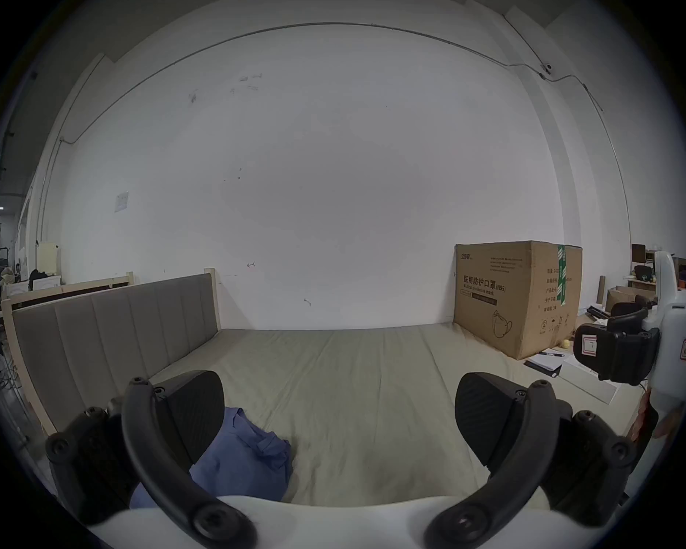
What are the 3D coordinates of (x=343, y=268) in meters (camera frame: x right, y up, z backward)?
(0.001, 0.035, -1.176)

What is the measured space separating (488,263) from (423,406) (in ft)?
2.52

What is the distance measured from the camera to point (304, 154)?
3.621ft

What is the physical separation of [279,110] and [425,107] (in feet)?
3.34

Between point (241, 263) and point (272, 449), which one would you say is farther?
point (241, 263)

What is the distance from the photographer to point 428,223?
3.858 feet

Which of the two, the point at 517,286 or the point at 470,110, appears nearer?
the point at 517,286

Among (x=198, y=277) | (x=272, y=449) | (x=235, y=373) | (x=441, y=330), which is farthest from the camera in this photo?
(x=441, y=330)

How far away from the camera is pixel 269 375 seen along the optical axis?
673mm

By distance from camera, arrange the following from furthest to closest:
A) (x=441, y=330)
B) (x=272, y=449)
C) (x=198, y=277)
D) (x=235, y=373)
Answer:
(x=441, y=330)
(x=198, y=277)
(x=235, y=373)
(x=272, y=449)

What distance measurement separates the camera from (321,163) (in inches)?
43.87

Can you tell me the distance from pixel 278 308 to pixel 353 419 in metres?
0.84

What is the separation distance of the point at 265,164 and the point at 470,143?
1.42 meters

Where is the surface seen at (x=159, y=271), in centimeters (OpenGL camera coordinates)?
(-131.9, 1.6, -111.0)

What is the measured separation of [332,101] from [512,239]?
1618 mm

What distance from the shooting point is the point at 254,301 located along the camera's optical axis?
1.17 m

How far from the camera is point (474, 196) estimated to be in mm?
1170

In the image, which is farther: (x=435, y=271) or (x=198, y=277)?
(x=435, y=271)

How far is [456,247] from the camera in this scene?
1196mm

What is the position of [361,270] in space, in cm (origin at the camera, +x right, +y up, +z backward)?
(10.5, 2.5, -118.2)

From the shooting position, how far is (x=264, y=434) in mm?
381

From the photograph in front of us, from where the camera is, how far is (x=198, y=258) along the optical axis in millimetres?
1123

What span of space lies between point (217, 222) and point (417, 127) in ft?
4.71
